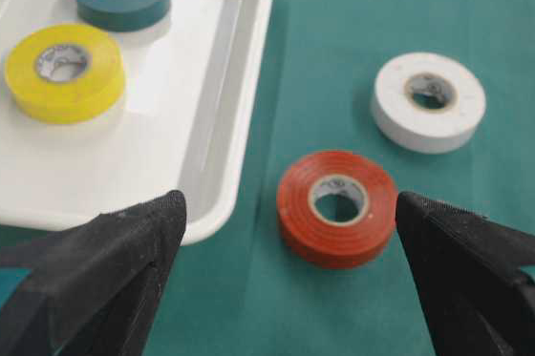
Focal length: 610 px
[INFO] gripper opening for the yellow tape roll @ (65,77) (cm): 7.3
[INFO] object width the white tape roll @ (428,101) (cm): 7.4
